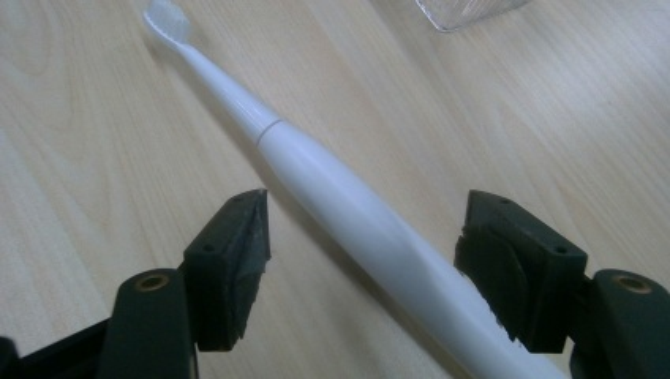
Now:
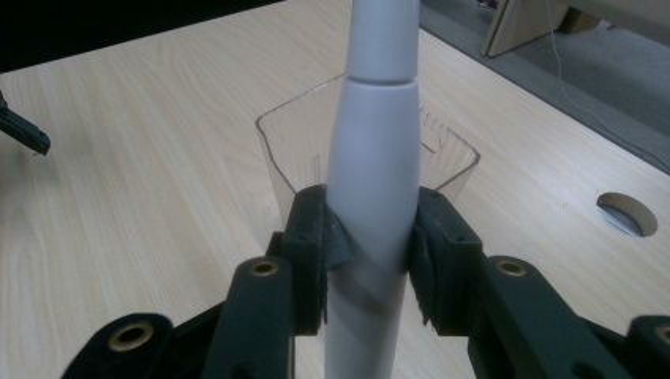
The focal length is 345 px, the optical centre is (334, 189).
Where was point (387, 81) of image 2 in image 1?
moved
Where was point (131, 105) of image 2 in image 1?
out of view
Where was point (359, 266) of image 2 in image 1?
moved
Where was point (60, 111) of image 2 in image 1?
out of view
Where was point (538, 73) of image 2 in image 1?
out of view
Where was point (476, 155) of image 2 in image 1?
out of view
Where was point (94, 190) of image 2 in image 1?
out of view
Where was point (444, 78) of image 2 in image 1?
out of view
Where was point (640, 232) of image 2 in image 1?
out of view
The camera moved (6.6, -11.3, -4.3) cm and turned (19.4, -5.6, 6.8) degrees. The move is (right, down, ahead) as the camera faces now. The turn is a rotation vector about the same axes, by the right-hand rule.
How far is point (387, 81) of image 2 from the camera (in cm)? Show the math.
In image 1: it moved, so can't triangulate
Depth ≈ 7.7 cm
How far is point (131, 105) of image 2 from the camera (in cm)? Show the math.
In image 1: out of view, so can't triangulate
Depth ≈ 39.2 cm
